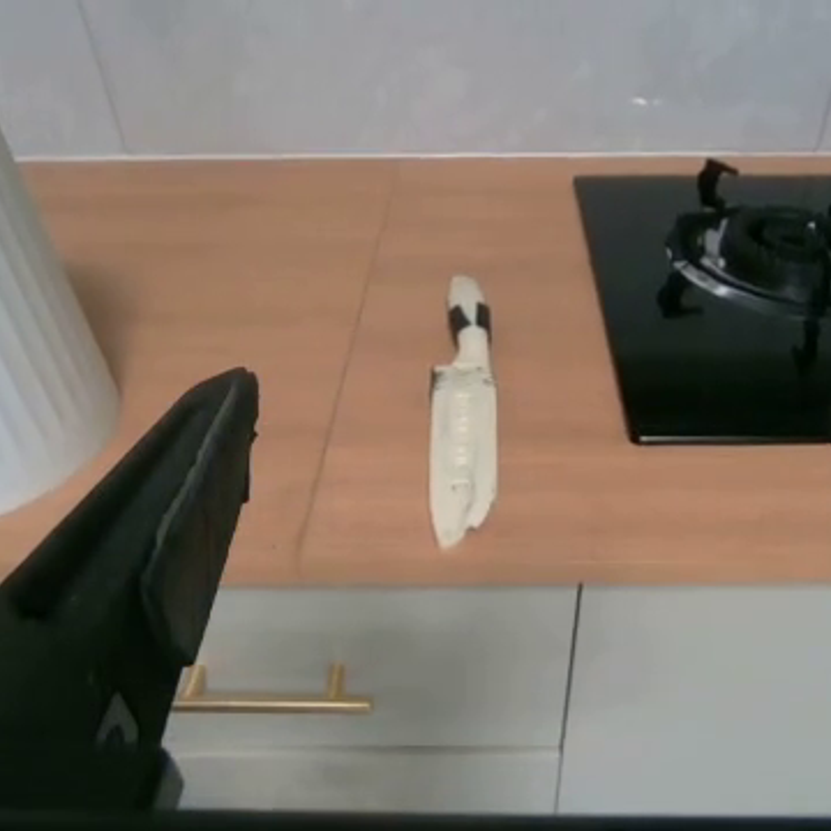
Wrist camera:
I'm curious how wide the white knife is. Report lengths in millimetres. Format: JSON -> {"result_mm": 39}
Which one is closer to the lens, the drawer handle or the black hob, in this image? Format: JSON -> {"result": "drawer handle"}
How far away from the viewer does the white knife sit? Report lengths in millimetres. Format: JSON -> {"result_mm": 467}
